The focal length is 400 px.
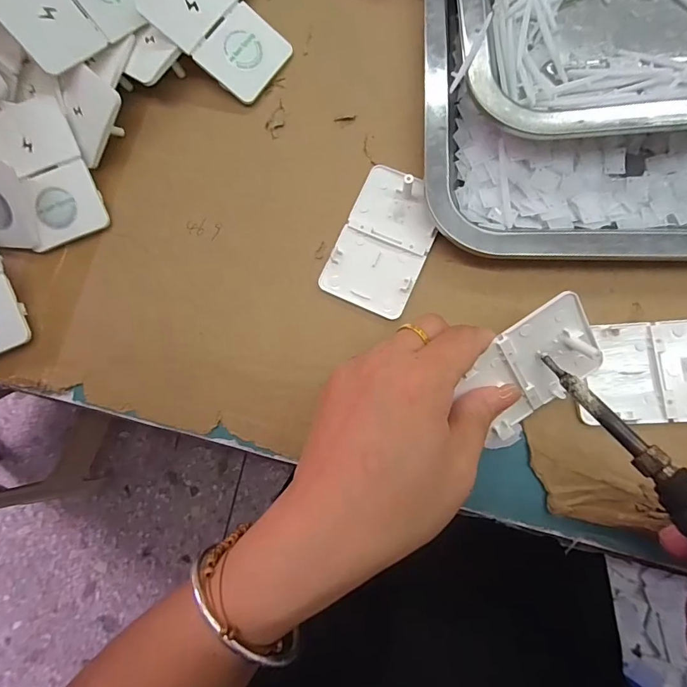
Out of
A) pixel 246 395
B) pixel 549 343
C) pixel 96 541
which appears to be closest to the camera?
pixel 549 343

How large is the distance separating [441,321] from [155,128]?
0.758 feet

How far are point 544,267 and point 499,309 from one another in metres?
0.035

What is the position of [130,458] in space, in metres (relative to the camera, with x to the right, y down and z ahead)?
(-0.532, 0.283, 1.043)

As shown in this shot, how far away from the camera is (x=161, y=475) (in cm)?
103.4

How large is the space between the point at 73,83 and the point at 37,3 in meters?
0.041

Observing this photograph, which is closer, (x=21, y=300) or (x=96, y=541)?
(x=21, y=300)

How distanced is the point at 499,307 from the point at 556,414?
0.211 ft

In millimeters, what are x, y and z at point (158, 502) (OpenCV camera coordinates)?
(-451, 383, 1027)

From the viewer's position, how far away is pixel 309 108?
10.04 inches

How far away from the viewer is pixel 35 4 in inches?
8.65

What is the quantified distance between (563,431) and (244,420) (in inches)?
6.84

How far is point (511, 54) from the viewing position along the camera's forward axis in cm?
21.4

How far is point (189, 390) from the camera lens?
24.0 cm

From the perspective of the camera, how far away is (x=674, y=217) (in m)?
0.223

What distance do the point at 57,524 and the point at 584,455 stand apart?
124.7cm

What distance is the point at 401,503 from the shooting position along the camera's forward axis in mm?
153

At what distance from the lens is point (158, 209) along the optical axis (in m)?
0.255

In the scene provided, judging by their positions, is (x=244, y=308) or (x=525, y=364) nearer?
(x=525, y=364)

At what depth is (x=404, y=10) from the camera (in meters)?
0.254

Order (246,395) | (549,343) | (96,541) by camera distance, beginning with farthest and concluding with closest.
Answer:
(96,541) > (246,395) > (549,343)

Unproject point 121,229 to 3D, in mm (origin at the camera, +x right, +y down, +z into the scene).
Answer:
(-142, -74, 256)

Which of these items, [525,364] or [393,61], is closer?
[525,364]
